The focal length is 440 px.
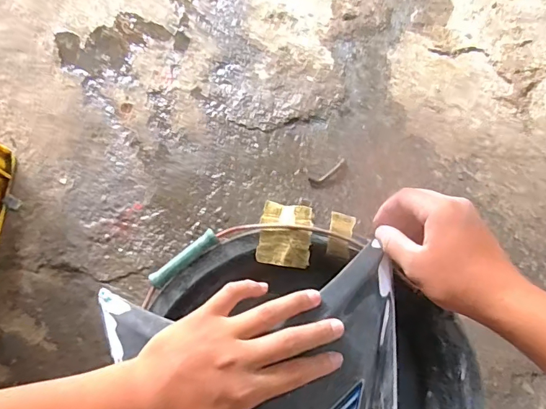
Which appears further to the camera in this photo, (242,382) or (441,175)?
(441,175)

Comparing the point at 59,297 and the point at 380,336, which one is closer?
the point at 380,336

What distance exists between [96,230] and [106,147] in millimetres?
144

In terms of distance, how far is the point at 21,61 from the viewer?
805 millimetres

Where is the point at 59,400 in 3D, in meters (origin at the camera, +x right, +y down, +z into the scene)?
(-0.142, 0.131, 0.300)

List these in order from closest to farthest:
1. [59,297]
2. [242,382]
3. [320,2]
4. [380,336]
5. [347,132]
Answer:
[242,382] < [380,336] < [59,297] < [347,132] < [320,2]

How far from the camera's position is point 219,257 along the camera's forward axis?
425 mm

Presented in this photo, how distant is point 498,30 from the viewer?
0.785 meters

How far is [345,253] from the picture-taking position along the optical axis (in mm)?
421

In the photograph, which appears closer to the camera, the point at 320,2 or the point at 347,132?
the point at 347,132

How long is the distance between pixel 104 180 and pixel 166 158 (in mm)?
106

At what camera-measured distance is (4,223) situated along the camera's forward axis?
0.713 meters

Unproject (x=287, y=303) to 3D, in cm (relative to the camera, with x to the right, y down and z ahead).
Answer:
(1.2, 8.0, 35.1)

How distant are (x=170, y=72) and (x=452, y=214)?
1.983ft

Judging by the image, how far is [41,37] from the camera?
0.826 m

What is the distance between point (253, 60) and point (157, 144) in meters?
0.226

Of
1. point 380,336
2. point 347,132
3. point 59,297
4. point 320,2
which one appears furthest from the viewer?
point 320,2

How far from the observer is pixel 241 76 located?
2.567ft

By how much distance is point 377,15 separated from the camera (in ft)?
2.651

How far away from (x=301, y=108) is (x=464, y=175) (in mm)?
299

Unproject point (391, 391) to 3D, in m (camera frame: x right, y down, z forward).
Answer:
(0.103, 0.162, 0.371)

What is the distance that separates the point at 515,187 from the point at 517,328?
47.2 cm

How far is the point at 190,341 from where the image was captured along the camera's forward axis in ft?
1.122
